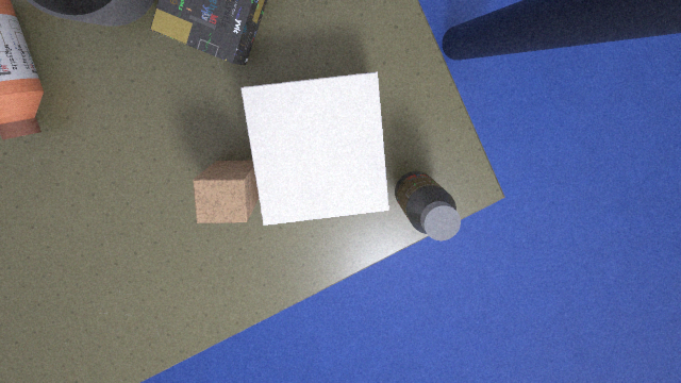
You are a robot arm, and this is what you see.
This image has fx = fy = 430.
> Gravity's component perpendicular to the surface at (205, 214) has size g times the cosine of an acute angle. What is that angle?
0 deg
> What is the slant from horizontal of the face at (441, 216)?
0 deg
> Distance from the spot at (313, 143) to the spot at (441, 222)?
128 mm
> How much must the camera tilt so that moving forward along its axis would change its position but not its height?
75 deg
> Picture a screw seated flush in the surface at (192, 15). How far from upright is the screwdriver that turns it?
0 deg
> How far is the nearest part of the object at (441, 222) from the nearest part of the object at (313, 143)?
15 mm
